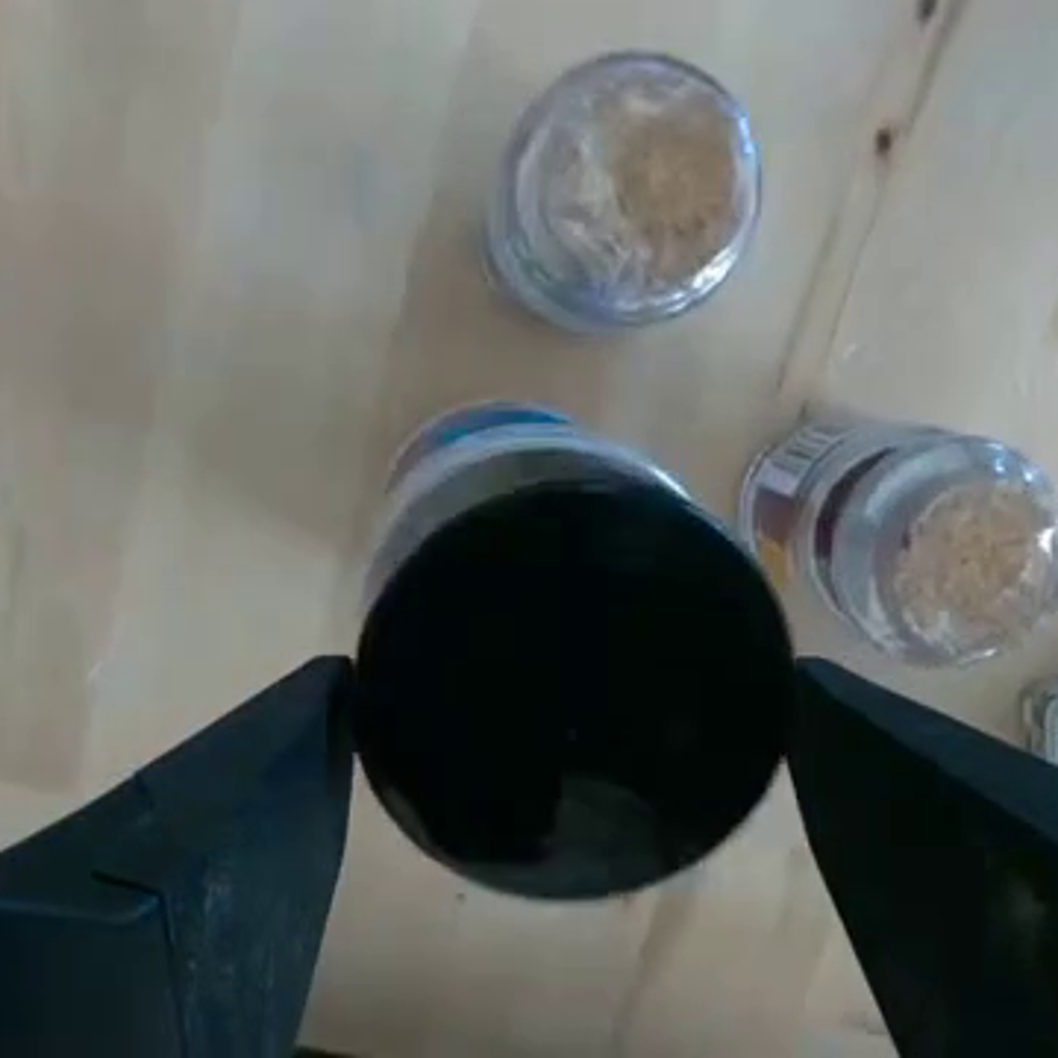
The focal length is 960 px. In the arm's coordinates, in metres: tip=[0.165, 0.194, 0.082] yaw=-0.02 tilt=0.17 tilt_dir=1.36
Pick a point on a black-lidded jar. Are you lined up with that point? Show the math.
Black-lidded jar: at (574, 686)
Spot straight below the gripper: (577, 697)
Offset right in the image ≈ -0.001 m
Offset up in the image ≈ 0.004 m
Image right, in the arm's axes = (cos(yaw), sin(yaw)) = (cos(-0.02), sin(-0.02)) = (1.000, -0.020)
Image up, in the arm's axes = (-sin(yaw), cos(yaw)) = (0.020, 1.000)
Move = offset right * image right + offset up * image up = -0.001 * (1.000, -0.020) + 0.004 * (0.020, 1.000) = (-0.001, 0.004) m
New position = tip + move = (0.165, 0.194) + (-0.001, 0.004) = (0.164, 0.198) m
Length of the move = sqrt((-0.001)^2 + 0.004^2) = 0.004 m
Lined up (within 0.02 m)? 0.004 < 0.02, so yes
